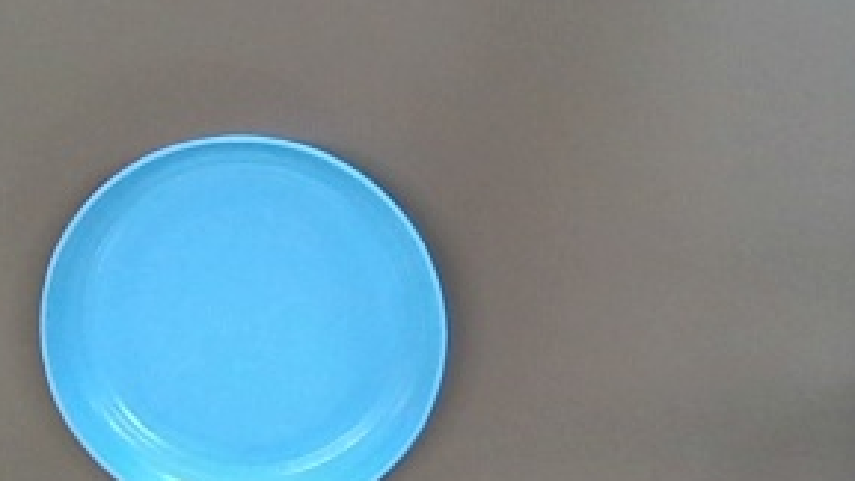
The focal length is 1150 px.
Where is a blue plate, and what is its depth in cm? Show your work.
Pixel: (244, 304)
Edge pixels: (43, 331), (446, 331)
Span in the image = 446 − 43 = 403 px
Real span ≈ 20.0 cm
Depth = focal length × real span / span in the image = 1150 × 20.0 / 403 = 57.1 cm
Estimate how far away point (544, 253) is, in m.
0.566
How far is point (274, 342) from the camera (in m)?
0.578
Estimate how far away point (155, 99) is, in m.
0.555
